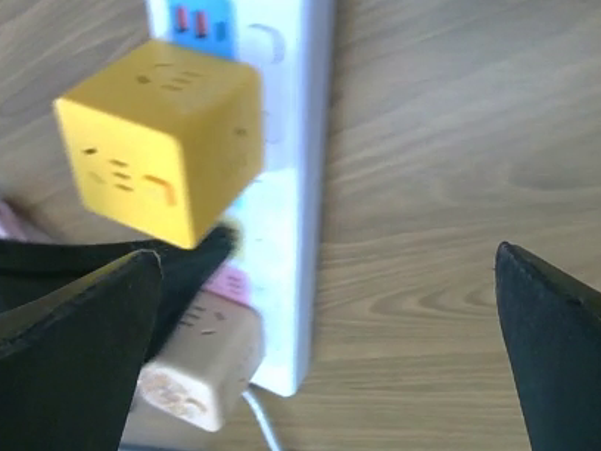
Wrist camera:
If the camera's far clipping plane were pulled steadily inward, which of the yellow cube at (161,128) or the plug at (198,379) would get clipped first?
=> the plug
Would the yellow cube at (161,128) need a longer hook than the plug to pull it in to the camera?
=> no
